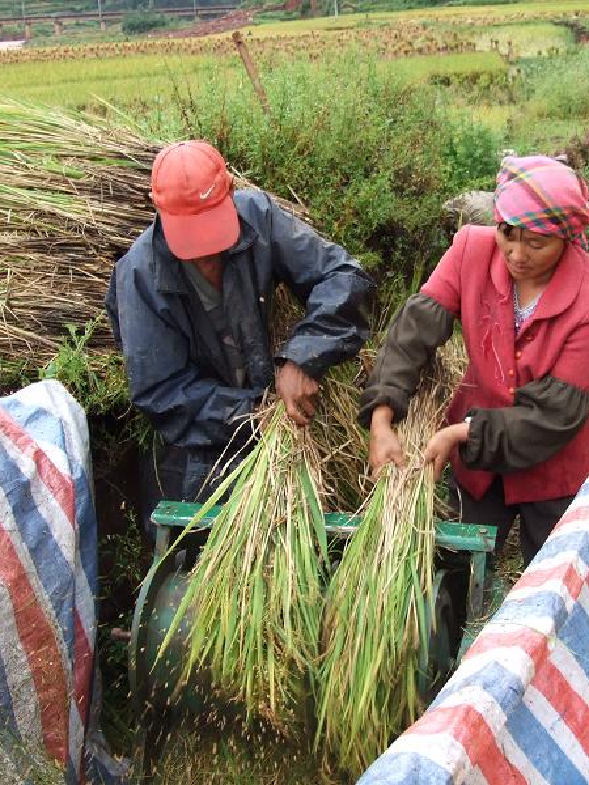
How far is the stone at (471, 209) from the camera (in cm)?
498.4
